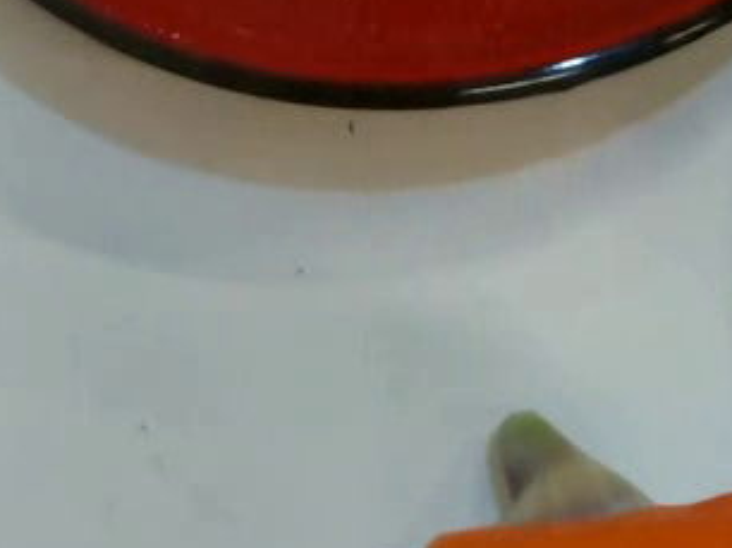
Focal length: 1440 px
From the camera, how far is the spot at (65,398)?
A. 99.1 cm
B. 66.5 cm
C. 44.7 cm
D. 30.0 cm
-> D. 30.0 cm
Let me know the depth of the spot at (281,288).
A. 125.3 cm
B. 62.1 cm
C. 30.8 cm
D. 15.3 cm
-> C. 30.8 cm
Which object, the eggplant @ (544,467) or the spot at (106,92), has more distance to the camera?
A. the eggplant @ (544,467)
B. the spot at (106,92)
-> B. the spot at (106,92)
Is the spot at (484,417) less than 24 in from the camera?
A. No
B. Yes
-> B. Yes
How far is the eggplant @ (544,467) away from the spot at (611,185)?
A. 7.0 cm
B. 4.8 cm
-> A. 7.0 cm
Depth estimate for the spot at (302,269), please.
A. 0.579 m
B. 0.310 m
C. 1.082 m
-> B. 0.310 m
